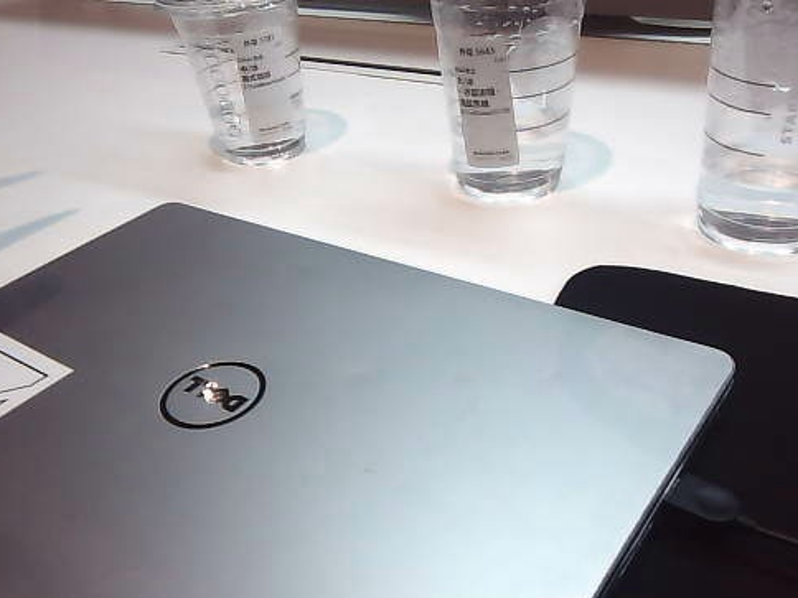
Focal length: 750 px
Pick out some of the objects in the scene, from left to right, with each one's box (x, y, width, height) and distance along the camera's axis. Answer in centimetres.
1. clear plastic cup: [157, 0, 148, 165]; 47.0 cm
2. clear plastic cup: [430, 0, 152, 199]; 39.0 cm

